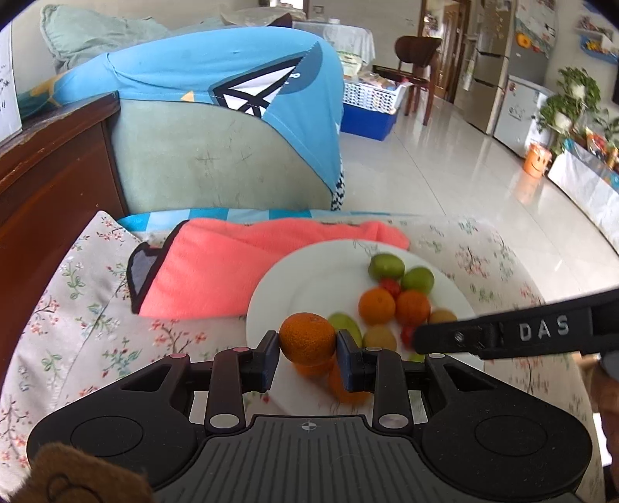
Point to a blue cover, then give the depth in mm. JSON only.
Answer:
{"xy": [216, 61], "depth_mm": 257}

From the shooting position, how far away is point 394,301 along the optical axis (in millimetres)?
235

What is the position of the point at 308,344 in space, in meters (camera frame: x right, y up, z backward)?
(-0.001, -0.037, -0.134)

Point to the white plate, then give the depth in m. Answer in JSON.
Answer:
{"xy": [310, 271], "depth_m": 0.272}

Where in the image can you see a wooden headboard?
(50, 170)

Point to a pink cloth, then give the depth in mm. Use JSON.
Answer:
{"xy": [248, 267], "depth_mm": 262}

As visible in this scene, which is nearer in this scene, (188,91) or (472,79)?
(188,91)

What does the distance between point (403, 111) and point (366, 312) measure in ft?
9.00

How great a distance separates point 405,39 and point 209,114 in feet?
9.29

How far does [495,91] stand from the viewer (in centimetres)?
203.8

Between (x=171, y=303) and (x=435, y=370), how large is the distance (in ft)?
0.70

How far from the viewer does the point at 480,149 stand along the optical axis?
1.92 metres

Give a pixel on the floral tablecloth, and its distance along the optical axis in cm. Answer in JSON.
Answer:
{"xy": [77, 310], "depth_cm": 21.2}

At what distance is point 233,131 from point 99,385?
31.2cm

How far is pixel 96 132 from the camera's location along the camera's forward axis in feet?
0.86

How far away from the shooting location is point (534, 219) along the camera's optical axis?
47.95 inches

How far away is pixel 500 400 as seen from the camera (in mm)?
61

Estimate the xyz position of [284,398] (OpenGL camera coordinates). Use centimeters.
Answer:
(-1.7, -8.8, -18.0)

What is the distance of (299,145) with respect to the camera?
331 millimetres

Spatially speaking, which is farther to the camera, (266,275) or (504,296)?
(504,296)

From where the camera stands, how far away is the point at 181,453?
0.05m

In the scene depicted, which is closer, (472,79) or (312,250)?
(312,250)
